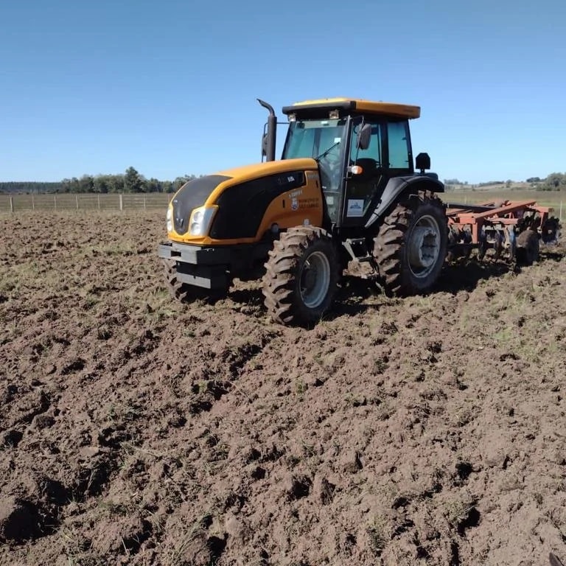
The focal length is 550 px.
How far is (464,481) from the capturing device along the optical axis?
3311 mm

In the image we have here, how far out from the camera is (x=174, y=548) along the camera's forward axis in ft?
9.37

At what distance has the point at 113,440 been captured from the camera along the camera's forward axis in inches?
151

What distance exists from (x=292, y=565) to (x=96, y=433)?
179cm

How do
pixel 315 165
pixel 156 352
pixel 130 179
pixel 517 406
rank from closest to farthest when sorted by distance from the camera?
pixel 517 406, pixel 156 352, pixel 315 165, pixel 130 179

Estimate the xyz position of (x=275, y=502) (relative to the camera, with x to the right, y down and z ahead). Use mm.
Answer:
(-41, 1283, 3186)

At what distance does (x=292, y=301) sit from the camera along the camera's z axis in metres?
5.79

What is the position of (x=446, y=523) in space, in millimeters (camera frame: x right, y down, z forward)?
(885, 1298, 2947)

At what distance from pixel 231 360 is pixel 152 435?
4.35 feet

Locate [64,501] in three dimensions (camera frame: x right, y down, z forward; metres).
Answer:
(-1.30, 1.30, 3.25)

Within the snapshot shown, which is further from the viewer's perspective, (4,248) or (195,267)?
(4,248)

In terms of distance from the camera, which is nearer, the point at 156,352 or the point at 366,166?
the point at 156,352

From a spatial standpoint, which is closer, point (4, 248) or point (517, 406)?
point (517, 406)

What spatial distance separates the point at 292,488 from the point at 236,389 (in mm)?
1476

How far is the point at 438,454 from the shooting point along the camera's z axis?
354 cm

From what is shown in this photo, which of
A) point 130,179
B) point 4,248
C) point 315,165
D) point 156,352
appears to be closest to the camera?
point 156,352

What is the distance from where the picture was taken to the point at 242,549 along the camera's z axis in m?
2.85

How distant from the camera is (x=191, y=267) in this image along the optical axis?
20.2 ft

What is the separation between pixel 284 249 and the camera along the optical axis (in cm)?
579

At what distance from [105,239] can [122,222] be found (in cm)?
477

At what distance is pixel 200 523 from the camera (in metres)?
3.02

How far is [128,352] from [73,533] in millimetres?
2367

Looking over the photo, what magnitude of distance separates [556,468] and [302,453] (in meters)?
1.57
